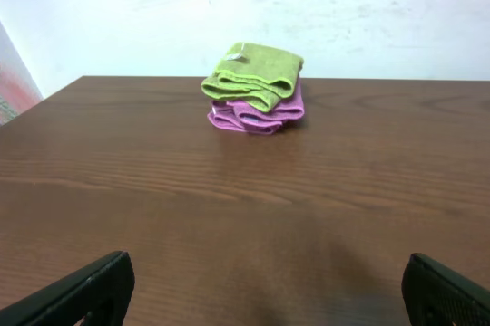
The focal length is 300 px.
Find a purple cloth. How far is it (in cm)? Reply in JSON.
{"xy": [233, 116], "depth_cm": 42.7}
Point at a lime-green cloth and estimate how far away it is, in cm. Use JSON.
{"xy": [254, 78], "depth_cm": 38.8}
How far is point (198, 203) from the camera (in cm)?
33.5
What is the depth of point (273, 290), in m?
0.249
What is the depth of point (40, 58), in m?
0.706
